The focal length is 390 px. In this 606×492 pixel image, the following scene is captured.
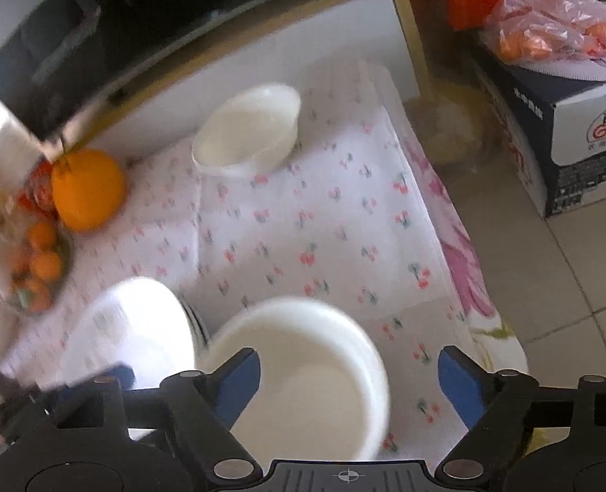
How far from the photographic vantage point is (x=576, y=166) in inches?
17.11

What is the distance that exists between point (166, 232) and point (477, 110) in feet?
1.670

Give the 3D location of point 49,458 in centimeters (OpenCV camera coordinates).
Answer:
(-4.6, 3.6, 5.0)

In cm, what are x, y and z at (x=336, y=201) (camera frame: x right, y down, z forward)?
(2.6, -3.5, 31.0)

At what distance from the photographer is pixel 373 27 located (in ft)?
1.300

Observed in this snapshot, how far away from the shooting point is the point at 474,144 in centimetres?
59.0

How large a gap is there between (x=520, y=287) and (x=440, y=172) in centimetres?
24.1

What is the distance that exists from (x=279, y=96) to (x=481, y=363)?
294mm

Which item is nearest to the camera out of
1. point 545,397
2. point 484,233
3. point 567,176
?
point 545,397

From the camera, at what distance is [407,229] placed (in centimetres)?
26.5

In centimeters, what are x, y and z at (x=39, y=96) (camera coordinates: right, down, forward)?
(-30.8, -17.2, 35.2)

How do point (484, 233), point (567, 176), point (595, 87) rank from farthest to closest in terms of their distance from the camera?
point (484, 233) → point (567, 176) → point (595, 87)

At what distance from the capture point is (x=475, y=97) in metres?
0.574

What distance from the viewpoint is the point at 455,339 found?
8.39 inches

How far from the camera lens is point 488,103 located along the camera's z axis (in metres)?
0.570

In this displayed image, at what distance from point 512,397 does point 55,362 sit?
45.2 cm

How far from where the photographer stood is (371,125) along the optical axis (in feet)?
1.097

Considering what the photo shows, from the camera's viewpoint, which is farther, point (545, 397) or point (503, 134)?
point (503, 134)

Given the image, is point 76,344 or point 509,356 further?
point 76,344

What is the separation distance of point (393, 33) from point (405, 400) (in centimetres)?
39.7

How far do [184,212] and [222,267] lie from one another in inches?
3.76

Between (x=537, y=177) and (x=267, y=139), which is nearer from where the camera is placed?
(x=267, y=139)

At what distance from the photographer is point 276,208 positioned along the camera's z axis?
33.5cm
